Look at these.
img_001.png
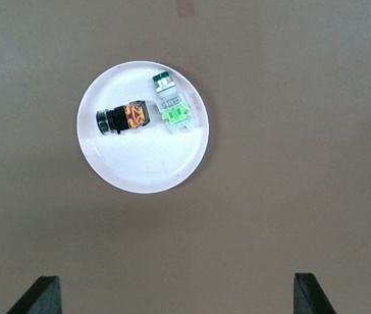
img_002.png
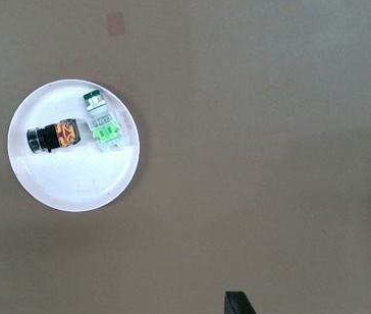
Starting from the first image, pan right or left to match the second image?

right

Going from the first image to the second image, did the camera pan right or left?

right

